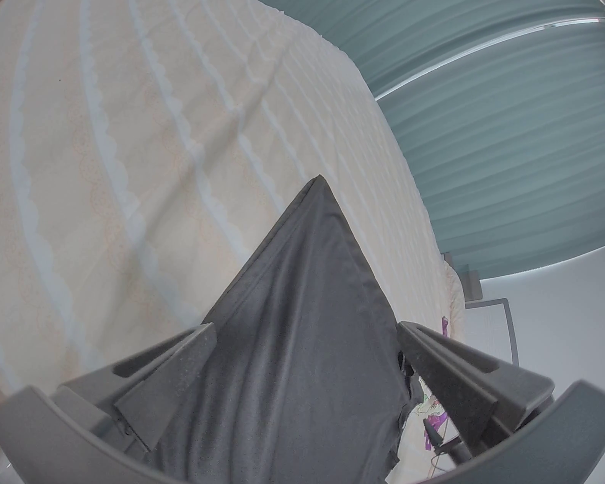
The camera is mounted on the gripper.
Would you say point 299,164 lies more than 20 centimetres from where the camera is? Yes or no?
yes
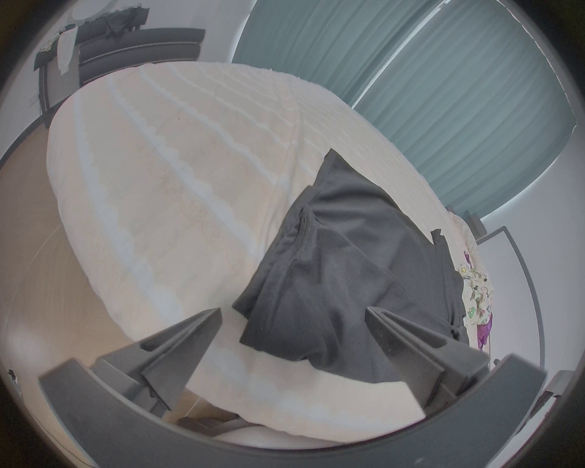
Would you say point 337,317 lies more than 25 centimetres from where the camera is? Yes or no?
no
